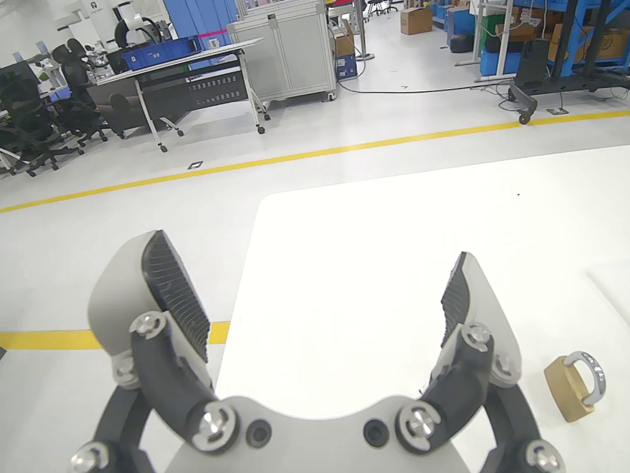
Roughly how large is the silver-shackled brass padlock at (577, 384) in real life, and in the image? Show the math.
Actual size ≈ 4.3 cm
Edges: (564, 356), (591, 412)
Size in pixels = √((591 - 564)² + (412 - 356)²) = 62 px
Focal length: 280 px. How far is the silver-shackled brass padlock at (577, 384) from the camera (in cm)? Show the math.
Distance = focal length × actual size / size in pixels = 280 × 4.3 / 62 = 19.4 cm
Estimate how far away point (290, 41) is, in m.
2.789
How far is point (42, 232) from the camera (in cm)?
211.5
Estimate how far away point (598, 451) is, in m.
0.197
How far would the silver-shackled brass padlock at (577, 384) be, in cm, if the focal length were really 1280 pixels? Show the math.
Distance = focal length × actual size / size in pixels = 1280 × 4.3 / 62 = 88.8 cm
